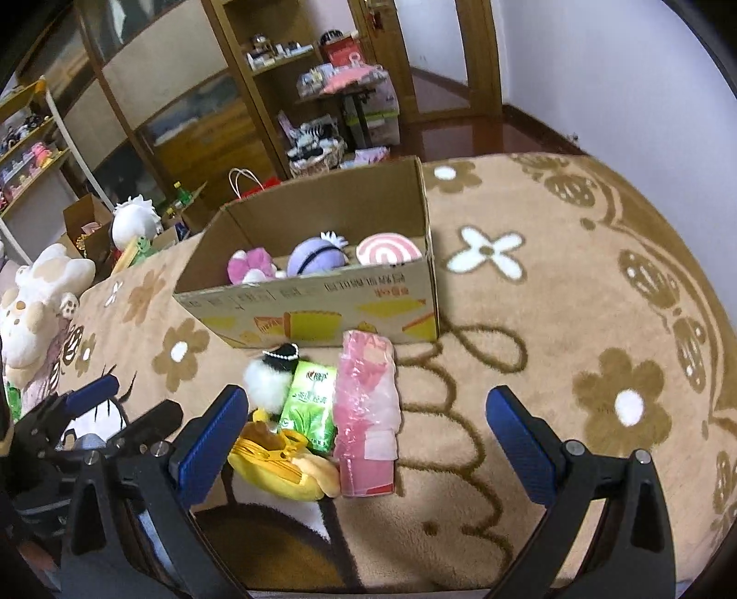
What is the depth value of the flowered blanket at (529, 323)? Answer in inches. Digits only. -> 9.3
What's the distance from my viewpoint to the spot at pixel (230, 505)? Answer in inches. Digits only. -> 8.1
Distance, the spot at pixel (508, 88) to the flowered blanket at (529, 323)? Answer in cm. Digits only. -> 214.4
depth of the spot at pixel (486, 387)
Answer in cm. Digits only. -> 21.9
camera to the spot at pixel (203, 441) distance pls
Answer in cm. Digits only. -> 7.0
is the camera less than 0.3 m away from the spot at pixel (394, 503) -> yes
